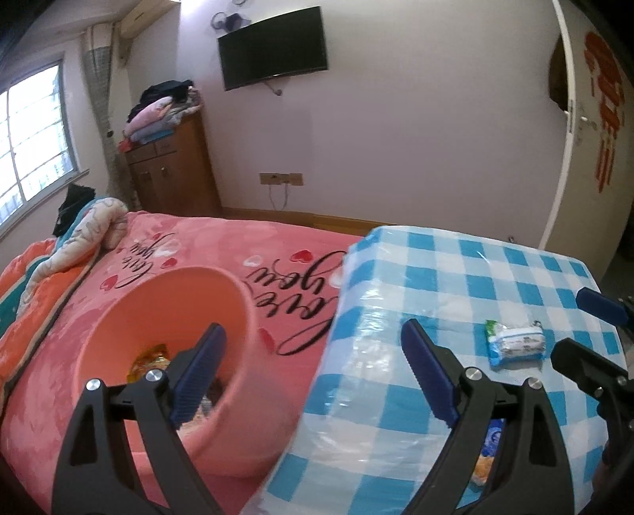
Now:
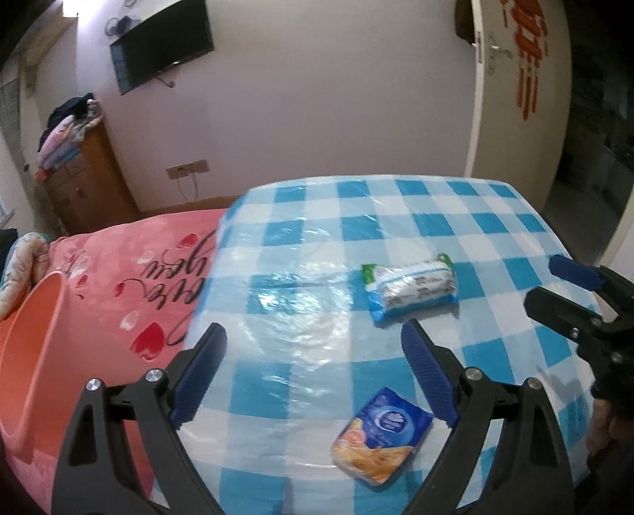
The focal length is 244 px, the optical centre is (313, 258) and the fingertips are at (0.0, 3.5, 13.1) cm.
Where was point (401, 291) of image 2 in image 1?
[514, 345]
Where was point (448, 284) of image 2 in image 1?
[542, 345]
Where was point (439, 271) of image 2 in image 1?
[538, 334]
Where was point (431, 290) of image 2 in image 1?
[531, 348]
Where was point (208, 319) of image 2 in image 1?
[361, 344]
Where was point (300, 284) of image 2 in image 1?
[439, 327]
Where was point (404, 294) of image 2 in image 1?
[515, 348]
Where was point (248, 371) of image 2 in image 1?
[398, 393]
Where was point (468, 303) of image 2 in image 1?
[548, 361]
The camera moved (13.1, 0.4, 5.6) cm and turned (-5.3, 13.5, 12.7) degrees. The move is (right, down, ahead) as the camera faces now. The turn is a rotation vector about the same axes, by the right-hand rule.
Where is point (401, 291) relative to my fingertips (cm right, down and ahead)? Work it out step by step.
In image 1: (514, 345)
Lens distortion: too large to triangulate
Estimated depth ≈ 22.9 cm
Right of the camera ≈ 8.8 cm
Down from the camera ≈ 3.2 cm
Offset = (right, down, depth) - fingertips = (8.8, 3.2, 22.9) - (0.0, 3.5, 13.1) = (8.8, -0.3, 9.8) cm
Between the fingers? no
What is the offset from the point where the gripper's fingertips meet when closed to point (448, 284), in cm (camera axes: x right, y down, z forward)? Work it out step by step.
In image 1: (542, 345)
Lens distortion: too large to triangulate
Estimated depth ≈ 22.3 cm
Right of the camera ≈ 14.0 cm
Down from the camera ≈ 2.7 cm
Offset = (right, down, depth) - fingertips = (14.0, 2.7, 22.3) - (0.0, 3.5, 13.1) = (14.0, -0.8, 9.2) cm
Between the fingers? no
